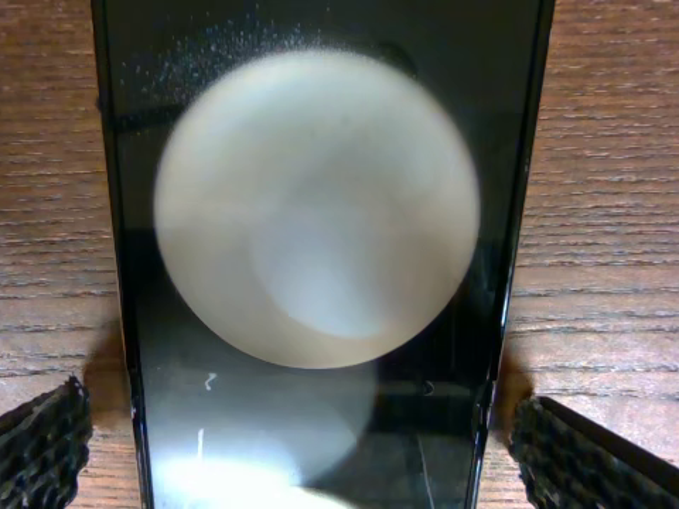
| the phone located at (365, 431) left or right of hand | right |
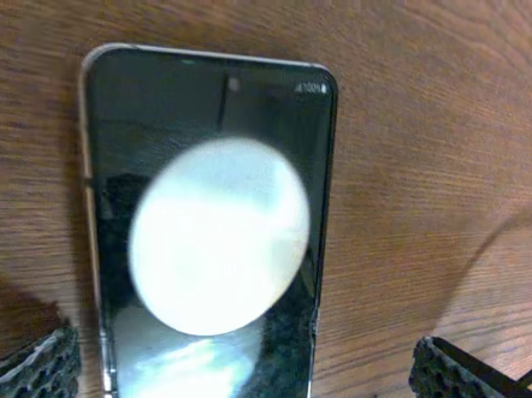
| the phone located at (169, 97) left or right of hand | left |
